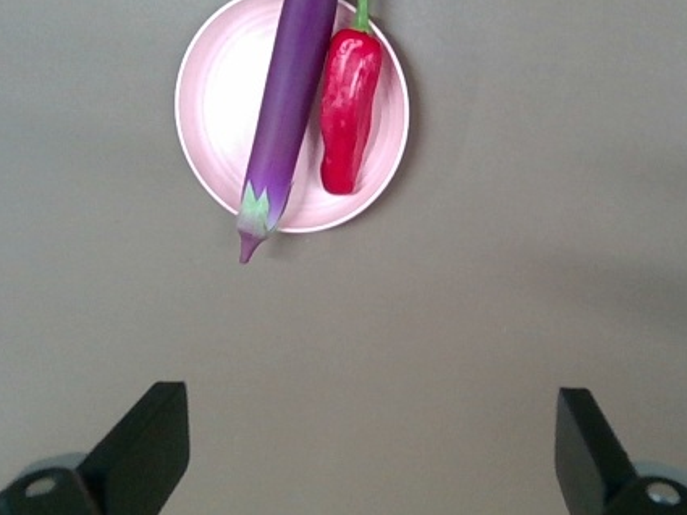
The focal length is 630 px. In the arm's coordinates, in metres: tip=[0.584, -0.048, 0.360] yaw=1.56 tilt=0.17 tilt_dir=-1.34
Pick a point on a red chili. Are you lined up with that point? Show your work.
Red chili: pixel (349, 108)
Where the gripper would land: (473, 206)
Error right in the image ≈ -0.088 m
Error up in the image ≈ 0.082 m
Image right, in the arm's axes = (cos(yaw), sin(yaw)) = (cos(1.56), sin(1.56)) = (0.011, 1.000)
Image up, in the arm's axes = (-sin(yaw), cos(yaw)) = (-1.000, 0.011)
Move = error right · image right + error up · image up = -0.088 · (0.011, 1.000) + 0.082 · (-1.000, 0.011) = (-0.083, -0.087) m
Goal = tip + move = (0.584, -0.048) + (-0.083, -0.087) = (0.501, -0.135) m
Length of the move = √((-0.083)² + (-0.087)²) = 0.120 m
Lined up (within 0.02 m)? 0.120 ≥ 0.02, so no
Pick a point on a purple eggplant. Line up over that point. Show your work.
Purple eggplant: pixel (286, 84)
Where the gripper would land: (473, 206)
Error right in the image ≈ -0.133 m
Error up in the image ≈ 0.101 m
Image right, in the arm's axes = (cos(yaw), sin(yaw)) = (cos(1.56), sin(1.56)) = (0.011, 1.000)
Image up, in the arm's axes = (-sin(yaw), cos(yaw)) = (-1.000, 0.011)
Move = error right · image right + error up · image up = -0.133 · (0.011, 1.000) + 0.101 · (-1.000, 0.011) = (-0.102, -0.132) m
Goal = tip + move = (0.584, -0.048) + (-0.102, -0.132) = (0.482, -0.180) m
Length of the move = √((-0.102)² + (-0.132)²) = 0.167 m
Already lined up (within 0.02 m)? 0.167 ≥ 0.02, so no
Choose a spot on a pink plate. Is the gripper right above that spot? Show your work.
Pink plate: pixel (223, 102)
Where the gripper would land: (473, 206)
Error right in the image ≈ -0.210 m
Error up in the image ≈ 0.089 m
Image right, in the arm's axes = (cos(yaw), sin(yaw)) = (cos(1.56), sin(1.56)) = (0.011, 1.000)
Image up, in the arm's axes = (-sin(yaw), cos(yaw)) = (-1.000, 0.011)
Move = error right · image right + error up · image up = -0.210 · (0.011, 1.000) + 0.089 · (-1.000, 0.011) = (-0.091, -0.209) m
Goal = tip + move = (0.584, -0.048) + (-0.091, -0.209) = (0.493, -0.257) m
Length of the move = √((-0.091)² + (-0.209)²) = 0.228 m
Lined up (within 0.02 m)? 0.228 ≥ 0.02, so no
